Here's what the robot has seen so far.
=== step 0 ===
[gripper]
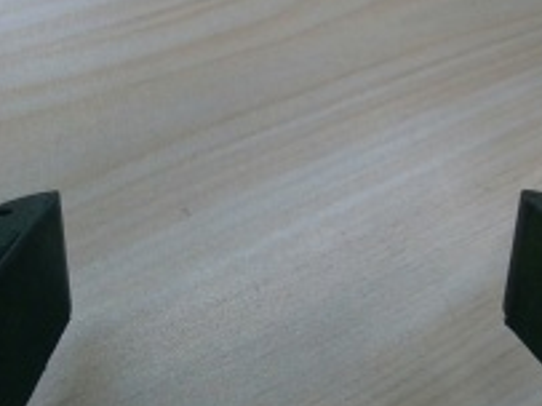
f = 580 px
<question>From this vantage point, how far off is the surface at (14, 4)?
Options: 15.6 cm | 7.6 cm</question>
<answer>15.6 cm</answer>
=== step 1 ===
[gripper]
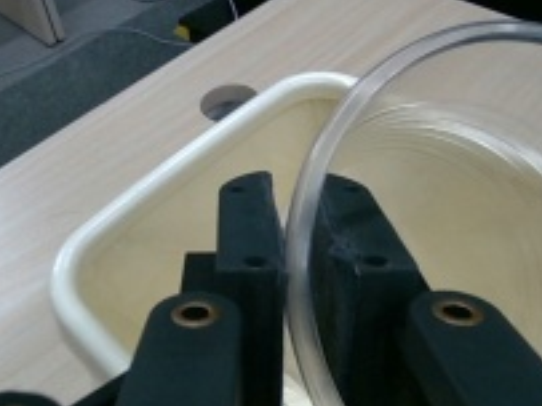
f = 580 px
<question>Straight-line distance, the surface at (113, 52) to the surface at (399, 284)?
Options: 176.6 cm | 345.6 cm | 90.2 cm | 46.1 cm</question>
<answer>176.6 cm</answer>
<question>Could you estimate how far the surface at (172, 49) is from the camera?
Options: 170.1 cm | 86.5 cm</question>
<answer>170.1 cm</answer>
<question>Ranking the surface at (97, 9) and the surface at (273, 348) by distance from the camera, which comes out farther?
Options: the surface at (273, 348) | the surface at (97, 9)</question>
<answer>the surface at (97, 9)</answer>
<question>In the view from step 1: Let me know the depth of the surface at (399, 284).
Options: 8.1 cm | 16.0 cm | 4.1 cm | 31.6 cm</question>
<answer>8.1 cm</answer>
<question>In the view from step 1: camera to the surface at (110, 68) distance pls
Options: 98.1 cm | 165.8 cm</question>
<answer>165.8 cm</answer>
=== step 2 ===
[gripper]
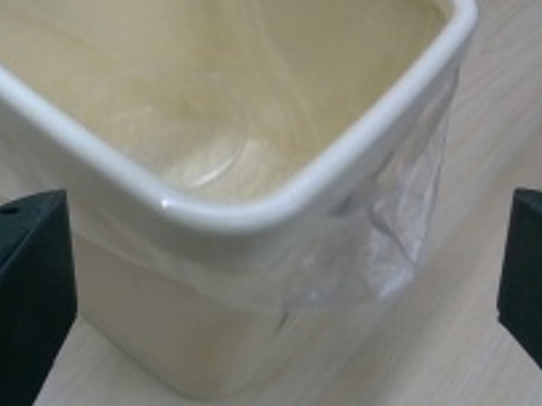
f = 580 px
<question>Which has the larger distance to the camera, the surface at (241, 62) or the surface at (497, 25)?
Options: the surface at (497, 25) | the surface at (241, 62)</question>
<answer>the surface at (497, 25)</answer>
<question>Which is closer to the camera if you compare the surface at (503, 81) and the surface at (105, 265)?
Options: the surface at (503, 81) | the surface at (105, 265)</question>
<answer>the surface at (105, 265)</answer>
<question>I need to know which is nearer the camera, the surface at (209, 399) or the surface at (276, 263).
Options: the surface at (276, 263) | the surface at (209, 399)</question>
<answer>the surface at (276, 263)</answer>
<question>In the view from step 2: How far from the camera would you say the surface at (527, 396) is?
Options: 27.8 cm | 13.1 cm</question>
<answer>27.8 cm</answer>
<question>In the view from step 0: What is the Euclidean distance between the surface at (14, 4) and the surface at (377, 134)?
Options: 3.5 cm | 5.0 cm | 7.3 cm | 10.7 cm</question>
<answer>10.7 cm</answer>
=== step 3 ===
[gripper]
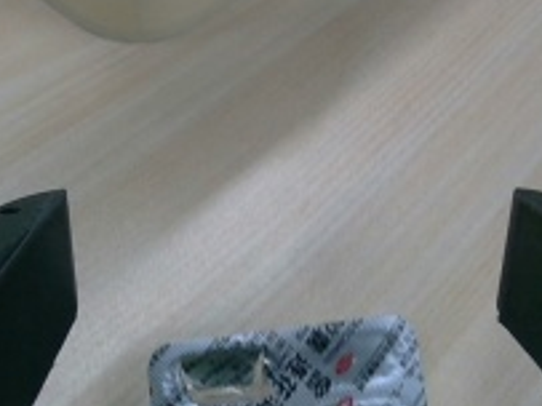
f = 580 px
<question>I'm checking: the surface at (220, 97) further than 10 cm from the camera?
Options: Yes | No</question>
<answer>Yes</answer>
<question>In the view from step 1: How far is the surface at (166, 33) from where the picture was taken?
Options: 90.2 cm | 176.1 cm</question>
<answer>176.1 cm</answer>
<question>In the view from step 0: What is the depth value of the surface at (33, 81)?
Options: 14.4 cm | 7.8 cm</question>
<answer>14.4 cm</answer>
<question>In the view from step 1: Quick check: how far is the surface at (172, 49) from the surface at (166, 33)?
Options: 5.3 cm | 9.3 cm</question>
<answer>9.3 cm</answer>
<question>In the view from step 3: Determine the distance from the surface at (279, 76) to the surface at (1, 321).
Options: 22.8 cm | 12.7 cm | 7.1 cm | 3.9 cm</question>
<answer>12.7 cm</answer>
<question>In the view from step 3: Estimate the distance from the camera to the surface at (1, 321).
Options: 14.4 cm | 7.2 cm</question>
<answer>7.2 cm</answer>
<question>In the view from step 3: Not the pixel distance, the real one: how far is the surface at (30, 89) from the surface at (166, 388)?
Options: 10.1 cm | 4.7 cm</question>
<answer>10.1 cm</answer>
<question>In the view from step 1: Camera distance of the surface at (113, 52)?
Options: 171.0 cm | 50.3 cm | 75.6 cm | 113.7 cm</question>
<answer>171.0 cm</answer>
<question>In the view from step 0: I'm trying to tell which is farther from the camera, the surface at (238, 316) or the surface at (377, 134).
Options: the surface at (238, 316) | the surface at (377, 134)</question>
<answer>the surface at (377, 134)</answer>
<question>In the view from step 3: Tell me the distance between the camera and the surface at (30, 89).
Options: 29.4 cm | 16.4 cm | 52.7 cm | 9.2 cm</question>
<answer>16.4 cm</answer>
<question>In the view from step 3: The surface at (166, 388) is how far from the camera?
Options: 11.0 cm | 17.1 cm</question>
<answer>11.0 cm</answer>
